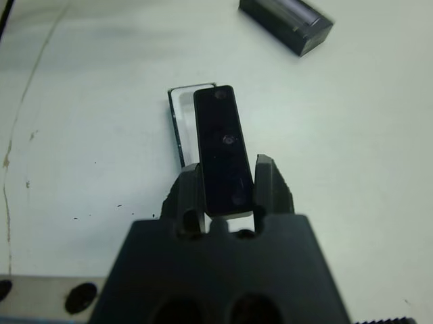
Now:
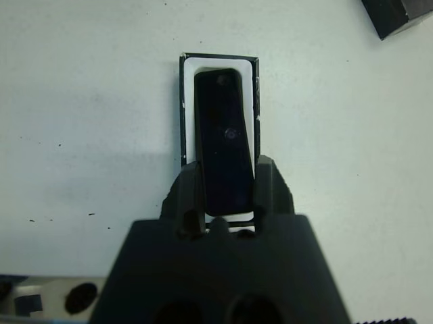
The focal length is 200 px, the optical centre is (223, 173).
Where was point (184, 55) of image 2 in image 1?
[170, 89]
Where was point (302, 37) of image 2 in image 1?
[244, 69]
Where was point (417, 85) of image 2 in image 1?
[336, 76]
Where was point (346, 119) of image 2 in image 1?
[291, 107]
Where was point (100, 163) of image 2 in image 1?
[123, 168]
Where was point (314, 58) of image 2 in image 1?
[255, 78]
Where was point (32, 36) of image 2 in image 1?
[72, 102]
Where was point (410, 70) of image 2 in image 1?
[327, 68]
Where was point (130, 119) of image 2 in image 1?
[141, 137]
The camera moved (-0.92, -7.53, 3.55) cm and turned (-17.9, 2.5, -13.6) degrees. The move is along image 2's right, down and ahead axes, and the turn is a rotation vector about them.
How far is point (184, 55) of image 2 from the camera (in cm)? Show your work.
Match in image 1: (170, 89)
Lens distortion: small
Without the rotation = (170, 89) rotated by (17.9, -2.5, 13.6) degrees = (182, -15)
Parallax in y = -15 − 55 = -70 px
Pixels from centre = -15 − 173 = -188 px
Depth = (focal length × move down − pixels from centre × move ahead) ÷ parallax = (200 × (-7.53) − (-188) × 3.55) ÷ (-70) = (-1506 − (-667.4)) ÷ (-70) = -838.6 ÷ (-70) = 12.0 cm
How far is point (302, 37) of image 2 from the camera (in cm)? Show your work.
Match in image 1: (244, 69)
Lens distortion: small
Without the rotation = (244, 69) rotated by (17.9, -2.5, 13.6) degrees = (278, -18)
Parallax in y = -18 − 37 = -55 px
Pixels from centre = -18 − 173 = -191 px
Depth = (focal length × move down − pixels from centre × move ahead) ÷ parallax = (200 × (-7.53) − (-191) × 3.55) ÷ (-55) = (-1506 − (-678.05)) ÷ (-55) = -827.95 ÷ (-55) = 15.1 cm
